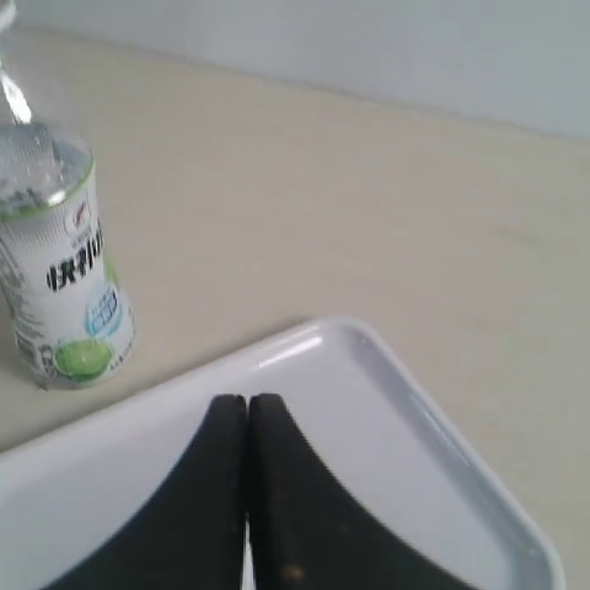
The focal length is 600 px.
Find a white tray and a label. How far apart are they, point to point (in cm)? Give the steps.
White tray: at (51, 498), depth ≈ 32.4 cm
Label: at (69, 310), depth ≈ 32.6 cm
Difference across the image ≈ 10.0 cm
Depth difference = 32.6 - 32.4 = 0.2 cm
Total distance = √(difference across the image² + depth difference²) = √(10.0² + 0.2²) = 10.0 cm
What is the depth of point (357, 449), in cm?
33.8
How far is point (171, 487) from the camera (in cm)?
8.3
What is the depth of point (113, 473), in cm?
33.2
